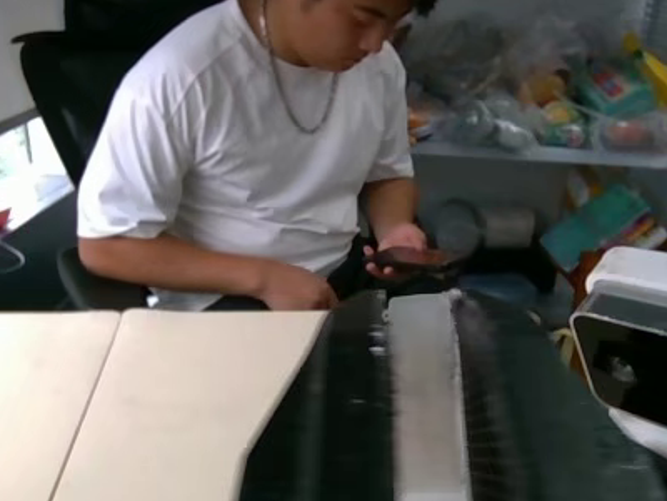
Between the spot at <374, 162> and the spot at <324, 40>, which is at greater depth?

the spot at <374, 162>

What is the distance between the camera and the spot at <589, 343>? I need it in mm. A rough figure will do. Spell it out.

one hundred seventy-four millimetres

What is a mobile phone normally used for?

It is normally used for calling, messaging and going online.

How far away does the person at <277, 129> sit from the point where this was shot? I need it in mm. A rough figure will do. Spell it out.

nine hundred twenty millimetres

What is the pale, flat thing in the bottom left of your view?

It is a light-coloured tabletop.

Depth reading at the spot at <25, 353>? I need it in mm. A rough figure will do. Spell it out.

five hundred forty-eight millimetres

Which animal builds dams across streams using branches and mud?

The beaver.

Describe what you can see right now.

A person in a white T-shirt sits looking down at a phone beside a pale tabletop, with shelves of bagged, colourful items behind them and part of a gripper in the foreground.

